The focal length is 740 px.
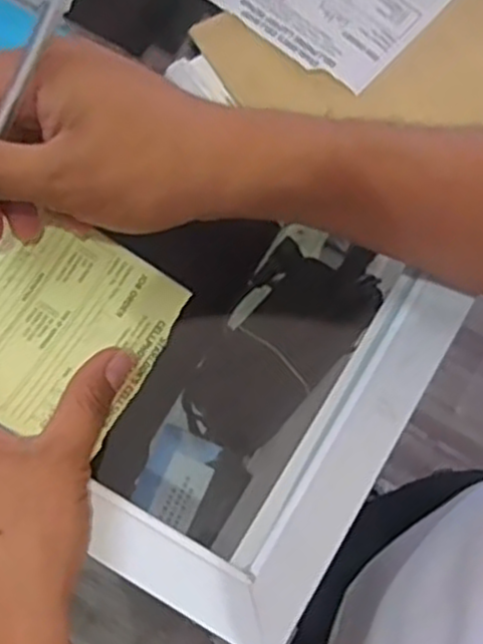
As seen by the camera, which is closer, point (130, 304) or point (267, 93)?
point (130, 304)

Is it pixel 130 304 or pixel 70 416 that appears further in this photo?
pixel 130 304

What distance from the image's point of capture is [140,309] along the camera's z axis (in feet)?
1.184

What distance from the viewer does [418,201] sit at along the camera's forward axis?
0.320 m

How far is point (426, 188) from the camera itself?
31.7cm

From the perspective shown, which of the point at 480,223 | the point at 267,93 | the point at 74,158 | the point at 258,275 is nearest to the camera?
the point at 74,158

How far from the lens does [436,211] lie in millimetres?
322

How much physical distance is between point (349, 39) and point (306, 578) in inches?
11.11

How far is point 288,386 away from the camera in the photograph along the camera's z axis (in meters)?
0.567

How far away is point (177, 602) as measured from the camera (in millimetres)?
312

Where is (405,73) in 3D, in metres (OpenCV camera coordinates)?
(0.085, -0.129, 0.422)

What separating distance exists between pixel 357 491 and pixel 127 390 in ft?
0.387

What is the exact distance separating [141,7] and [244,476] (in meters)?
0.392

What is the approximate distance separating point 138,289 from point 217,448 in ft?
0.763

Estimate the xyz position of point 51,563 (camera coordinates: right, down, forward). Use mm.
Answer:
(-76, 97, 282)

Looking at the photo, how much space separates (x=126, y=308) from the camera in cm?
36.1

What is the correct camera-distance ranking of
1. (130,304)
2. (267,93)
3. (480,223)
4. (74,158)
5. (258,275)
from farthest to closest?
(258,275), (267,93), (130,304), (480,223), (74,158)

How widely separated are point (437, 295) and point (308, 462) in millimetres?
105

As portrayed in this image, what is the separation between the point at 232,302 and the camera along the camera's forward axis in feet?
2.053

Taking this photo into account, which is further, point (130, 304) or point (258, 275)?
point (258, 275)

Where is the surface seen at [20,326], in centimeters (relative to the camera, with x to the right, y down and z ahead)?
(-10.7, 0.3, 35.2)

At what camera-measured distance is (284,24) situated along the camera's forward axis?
1.389 ft

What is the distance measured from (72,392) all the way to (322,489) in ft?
0.403
